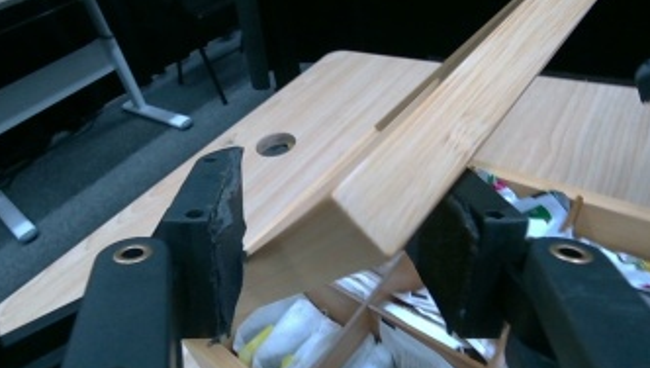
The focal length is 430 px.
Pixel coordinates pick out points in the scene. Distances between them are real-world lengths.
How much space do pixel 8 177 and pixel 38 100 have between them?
0.393 meters

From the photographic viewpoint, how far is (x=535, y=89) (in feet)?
1.712

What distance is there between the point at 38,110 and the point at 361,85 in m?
1.716

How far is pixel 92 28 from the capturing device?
1.920m

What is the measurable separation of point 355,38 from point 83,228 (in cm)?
116.4

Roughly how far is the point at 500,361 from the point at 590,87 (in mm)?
416

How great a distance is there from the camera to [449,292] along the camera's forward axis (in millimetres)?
87

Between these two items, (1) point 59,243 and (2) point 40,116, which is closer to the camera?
(1) point 59,243

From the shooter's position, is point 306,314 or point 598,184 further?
point 598,184

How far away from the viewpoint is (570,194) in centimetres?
28.5

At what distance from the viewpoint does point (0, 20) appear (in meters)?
1.622

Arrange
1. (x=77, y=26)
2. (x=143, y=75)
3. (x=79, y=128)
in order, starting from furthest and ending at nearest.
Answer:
(x=143, y=75), (x=79, y=128), (x=77, y=26)

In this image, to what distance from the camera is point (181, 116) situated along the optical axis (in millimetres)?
1912

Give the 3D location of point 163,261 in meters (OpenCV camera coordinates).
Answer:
(-0.027, 0.013, 0.069)

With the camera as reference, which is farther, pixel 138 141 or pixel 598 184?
pixel 138 141

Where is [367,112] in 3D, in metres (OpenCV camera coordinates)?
(0.051, -0.089, 0.541)

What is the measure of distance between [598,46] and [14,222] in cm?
183.6

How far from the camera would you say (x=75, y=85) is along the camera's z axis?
1.841 m

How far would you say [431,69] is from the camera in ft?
1.974

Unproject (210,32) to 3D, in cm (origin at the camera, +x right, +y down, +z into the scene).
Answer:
(-66.5, -87.6, 243.0)

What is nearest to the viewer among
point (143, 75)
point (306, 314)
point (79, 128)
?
point (306, 314)

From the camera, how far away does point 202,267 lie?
0.078 m

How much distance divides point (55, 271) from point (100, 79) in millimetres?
2027
